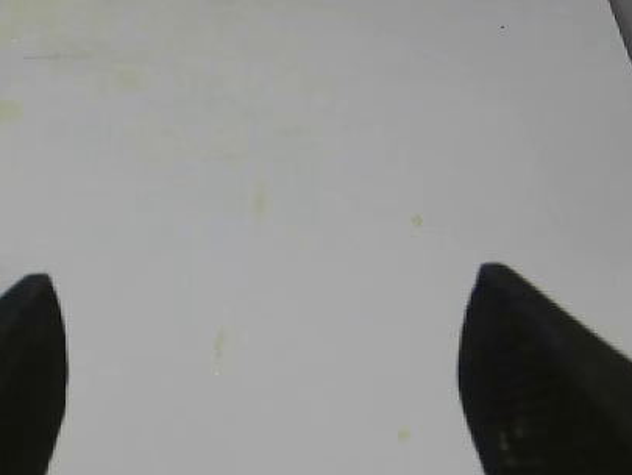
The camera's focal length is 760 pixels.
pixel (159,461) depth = 30.2 cm
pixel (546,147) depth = 43.9 cm
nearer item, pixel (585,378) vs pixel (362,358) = pixel (585,378)
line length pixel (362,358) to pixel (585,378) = 25.6 cm
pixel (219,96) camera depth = 41.2 cm
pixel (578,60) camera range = 48.8 cm
